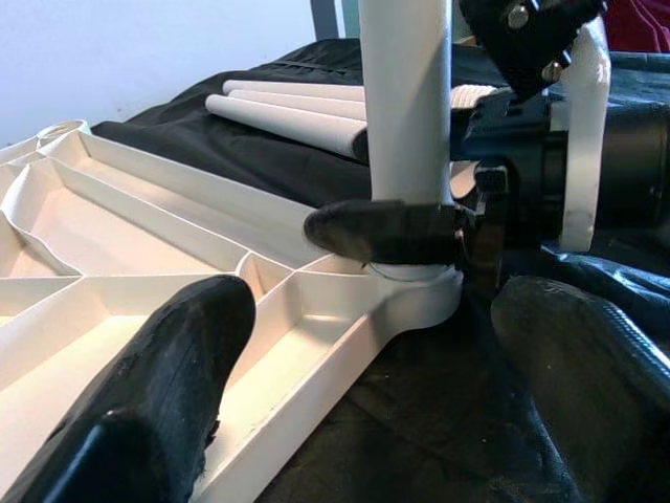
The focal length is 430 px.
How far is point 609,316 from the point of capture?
7.0cm

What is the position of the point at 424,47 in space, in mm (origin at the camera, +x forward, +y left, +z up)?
(152, -29, 74)

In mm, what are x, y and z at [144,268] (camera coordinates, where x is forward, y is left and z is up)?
(273, 128, -11)

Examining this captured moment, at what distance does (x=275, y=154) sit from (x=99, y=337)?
0.240 metres

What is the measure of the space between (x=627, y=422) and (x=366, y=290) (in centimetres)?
14.0

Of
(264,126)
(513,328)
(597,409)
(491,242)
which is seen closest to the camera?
(597,409)

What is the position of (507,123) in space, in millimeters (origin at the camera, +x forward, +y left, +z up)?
(153, -60, 47)

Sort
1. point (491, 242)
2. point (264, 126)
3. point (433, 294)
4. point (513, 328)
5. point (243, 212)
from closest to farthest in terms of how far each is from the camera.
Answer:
point (513, 328), point (491, 242), point (433, 294), point (243, 212), point (264, 126)

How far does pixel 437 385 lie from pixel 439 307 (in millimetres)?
38

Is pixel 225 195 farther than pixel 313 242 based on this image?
Yes

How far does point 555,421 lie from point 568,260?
16.1 centimetres

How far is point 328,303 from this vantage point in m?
0.209

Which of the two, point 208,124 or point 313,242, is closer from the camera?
point 313,242

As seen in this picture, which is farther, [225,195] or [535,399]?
[225,195]

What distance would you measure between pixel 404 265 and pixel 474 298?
0.157 feet

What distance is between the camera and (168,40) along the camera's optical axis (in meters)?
0.676

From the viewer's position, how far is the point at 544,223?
15.5cm

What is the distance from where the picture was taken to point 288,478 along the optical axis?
0.158m

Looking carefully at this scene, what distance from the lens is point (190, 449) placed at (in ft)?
0.227

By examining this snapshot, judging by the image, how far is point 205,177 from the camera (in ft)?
1.086

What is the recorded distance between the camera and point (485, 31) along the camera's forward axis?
0.131 meters

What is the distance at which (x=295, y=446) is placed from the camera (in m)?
0.165
